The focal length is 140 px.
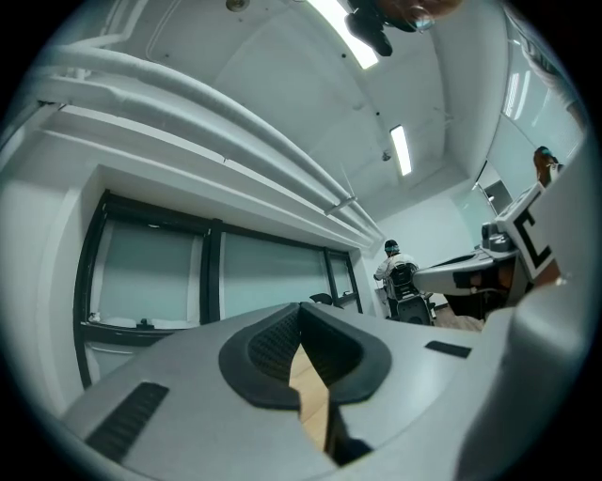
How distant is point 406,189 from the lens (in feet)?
10.227

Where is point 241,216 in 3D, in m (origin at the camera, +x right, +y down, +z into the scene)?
(-0.490, -0.173, 1.126)

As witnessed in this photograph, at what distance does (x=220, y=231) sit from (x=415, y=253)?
3.724m

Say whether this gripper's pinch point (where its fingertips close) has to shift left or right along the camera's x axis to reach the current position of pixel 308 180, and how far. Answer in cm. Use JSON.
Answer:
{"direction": "right", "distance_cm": 6.4}

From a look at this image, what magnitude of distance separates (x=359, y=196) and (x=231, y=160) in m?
3.453

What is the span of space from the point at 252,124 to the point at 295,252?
1.475m

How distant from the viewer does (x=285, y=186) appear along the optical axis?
116.9cm

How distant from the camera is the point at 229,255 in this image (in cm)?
117.5

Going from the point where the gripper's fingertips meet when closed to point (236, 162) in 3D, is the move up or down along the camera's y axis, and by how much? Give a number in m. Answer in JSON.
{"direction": "up", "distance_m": 0.559}

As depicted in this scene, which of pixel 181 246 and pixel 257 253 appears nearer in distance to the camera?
pixel 181 246

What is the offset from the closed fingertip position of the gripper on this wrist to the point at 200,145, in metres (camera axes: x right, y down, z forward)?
(-0.605, -0.609, 0.551)

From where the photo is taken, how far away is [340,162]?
2474 millimetres

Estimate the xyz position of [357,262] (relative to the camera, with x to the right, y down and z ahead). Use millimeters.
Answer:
(1186, 523, 2763)

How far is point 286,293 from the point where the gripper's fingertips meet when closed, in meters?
1.488

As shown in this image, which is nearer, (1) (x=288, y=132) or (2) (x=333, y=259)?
(1) (x=288, y=132)

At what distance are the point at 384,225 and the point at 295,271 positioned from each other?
2874mm

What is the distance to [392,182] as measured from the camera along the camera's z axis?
10.413 feet

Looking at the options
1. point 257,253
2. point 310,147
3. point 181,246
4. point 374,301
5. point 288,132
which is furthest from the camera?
point 374,301

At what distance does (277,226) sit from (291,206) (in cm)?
26.3

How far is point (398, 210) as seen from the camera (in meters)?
3.185

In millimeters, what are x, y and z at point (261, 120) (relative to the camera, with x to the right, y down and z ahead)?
(-226, -677, 670)

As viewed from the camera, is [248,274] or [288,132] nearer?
[248,274]

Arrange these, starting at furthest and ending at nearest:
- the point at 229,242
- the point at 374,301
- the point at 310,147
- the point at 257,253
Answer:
1. the point at 374,301
2. the point at 310,147
3. the point at 257,253
4. the point at 229,242

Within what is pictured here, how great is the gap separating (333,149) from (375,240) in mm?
2368

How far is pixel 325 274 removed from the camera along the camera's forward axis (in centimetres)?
217.6

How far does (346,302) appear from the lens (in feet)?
7.396

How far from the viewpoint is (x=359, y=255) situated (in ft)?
9.114
